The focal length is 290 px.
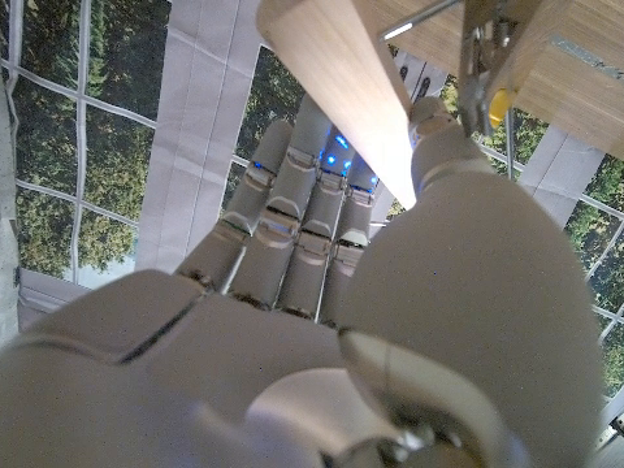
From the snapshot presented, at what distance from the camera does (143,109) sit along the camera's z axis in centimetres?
57.8

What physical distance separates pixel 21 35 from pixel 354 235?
744 millimetres

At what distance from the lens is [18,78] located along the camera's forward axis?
22.51 inches

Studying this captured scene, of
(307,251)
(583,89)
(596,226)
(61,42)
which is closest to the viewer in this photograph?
(307,251)

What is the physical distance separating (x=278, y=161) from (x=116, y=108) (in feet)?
1.988

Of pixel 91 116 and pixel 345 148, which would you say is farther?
pixel 91 116

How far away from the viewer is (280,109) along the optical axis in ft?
1.850

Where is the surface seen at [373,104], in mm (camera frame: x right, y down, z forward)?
(22, -42, 101)

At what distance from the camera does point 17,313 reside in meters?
0.771

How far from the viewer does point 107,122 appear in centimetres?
58.8

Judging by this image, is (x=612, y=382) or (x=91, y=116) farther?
(x=612, y=382)

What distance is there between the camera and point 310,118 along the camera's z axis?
126 millimetres

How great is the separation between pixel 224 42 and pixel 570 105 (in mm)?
572

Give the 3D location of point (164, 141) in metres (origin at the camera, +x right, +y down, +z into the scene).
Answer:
(-0.288, -0.168, 0.596)

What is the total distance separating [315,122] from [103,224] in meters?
0.698

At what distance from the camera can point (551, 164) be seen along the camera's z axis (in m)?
0.575

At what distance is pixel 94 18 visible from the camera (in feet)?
1.731

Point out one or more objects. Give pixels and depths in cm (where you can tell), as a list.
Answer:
- stick (338, 78): 9.4 cm
- metal clip (481, 46)
